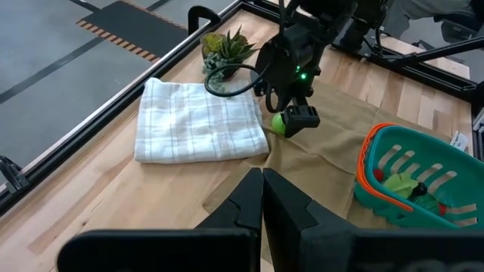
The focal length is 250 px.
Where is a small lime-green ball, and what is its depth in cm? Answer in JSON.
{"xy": [277, 125], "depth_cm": 51.1}
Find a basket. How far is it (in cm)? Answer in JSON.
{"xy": [401, 150], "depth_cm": 48.0}
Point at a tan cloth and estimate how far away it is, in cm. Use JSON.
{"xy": [313, 158], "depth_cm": 50.1}
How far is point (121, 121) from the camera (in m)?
0.502
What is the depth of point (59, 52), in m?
1.794
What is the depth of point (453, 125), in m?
0.616
